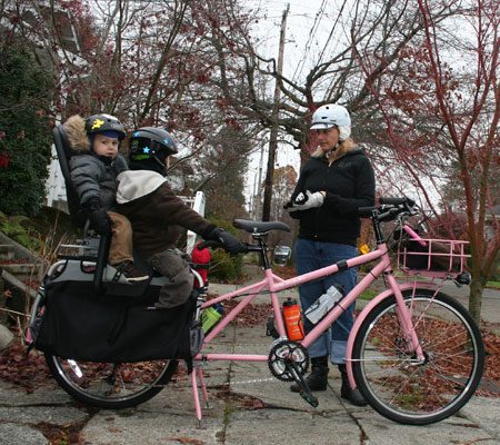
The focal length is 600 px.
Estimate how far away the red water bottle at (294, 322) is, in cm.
358.6
